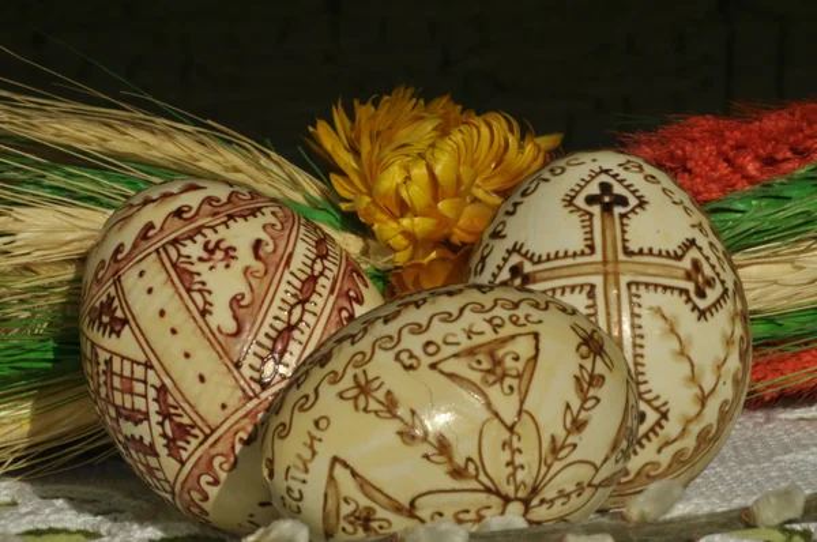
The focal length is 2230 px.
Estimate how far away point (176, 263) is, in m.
0.334
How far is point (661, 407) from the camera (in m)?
0.333
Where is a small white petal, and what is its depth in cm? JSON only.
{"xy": [654, 500], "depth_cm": 30.8}
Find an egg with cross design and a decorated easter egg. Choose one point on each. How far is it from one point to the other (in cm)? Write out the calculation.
Egg with cross design: pixel (636, 297), depth ≈ 33.5 cm
Decorated easter egg: pixel (206, 335), depth ≈ 32.9 cm
Gap in the image plane ≈ 6.4 cm
Depth gap = 33.5 - 32.9 = 0.6 cm
Distance = sqrt(gap in the image plane^2 + depth gap^2) = sqrt(6.4^2 + 0.6^2) = 6.4 cm
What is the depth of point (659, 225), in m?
0.340
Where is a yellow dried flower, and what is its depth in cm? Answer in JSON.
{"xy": [426, 177], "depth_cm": 36.8}
